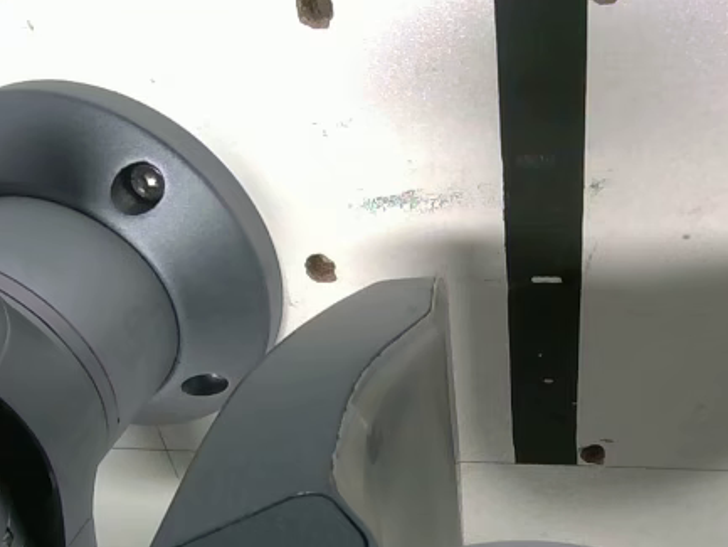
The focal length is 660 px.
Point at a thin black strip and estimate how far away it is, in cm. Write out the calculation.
Position in the image: (542, 191)
Edges: (503, 200), (582, 202)
Span in the image = √((582 - 503)² + (202 - 200)²) = 79 px
Physical span ≈ 2.0 cm
Depth = focal length × physical span / span in the image = 660 × 2.0 / 79 = 16.7 cm
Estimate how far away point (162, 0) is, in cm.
15.0
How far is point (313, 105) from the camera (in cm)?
16.0
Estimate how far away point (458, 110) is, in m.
0.16
